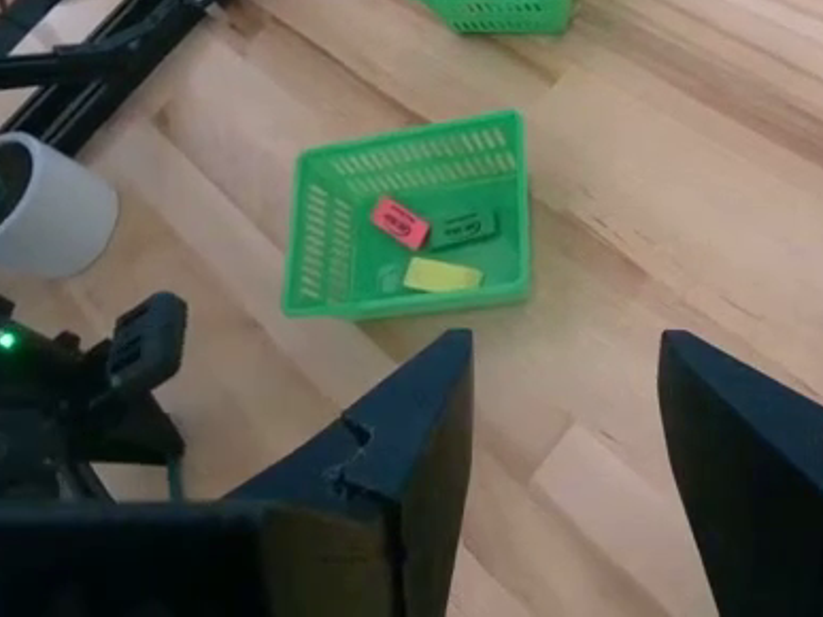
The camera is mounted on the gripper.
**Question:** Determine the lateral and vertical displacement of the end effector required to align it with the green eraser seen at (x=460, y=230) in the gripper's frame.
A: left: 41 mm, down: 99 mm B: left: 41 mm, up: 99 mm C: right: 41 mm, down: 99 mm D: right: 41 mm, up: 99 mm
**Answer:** A

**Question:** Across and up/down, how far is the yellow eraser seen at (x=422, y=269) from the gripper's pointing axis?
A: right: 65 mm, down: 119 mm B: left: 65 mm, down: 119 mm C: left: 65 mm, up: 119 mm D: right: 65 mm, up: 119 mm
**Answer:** B

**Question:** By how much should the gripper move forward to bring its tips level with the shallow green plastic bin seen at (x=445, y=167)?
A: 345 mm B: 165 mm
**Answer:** A

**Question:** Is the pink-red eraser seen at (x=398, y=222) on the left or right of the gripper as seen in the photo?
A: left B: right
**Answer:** A

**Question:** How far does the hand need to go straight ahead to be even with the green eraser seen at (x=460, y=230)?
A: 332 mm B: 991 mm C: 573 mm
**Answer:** A

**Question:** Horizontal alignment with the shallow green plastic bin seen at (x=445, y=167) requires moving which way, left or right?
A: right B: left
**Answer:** B

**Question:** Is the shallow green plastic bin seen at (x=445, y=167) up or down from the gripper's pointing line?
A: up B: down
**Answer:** B

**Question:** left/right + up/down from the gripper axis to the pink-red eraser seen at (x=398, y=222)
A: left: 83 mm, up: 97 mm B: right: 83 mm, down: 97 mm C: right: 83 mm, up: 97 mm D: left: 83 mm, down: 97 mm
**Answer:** D

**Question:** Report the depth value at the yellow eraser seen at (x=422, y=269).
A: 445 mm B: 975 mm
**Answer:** A

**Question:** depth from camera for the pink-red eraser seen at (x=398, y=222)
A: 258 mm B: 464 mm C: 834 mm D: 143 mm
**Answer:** B

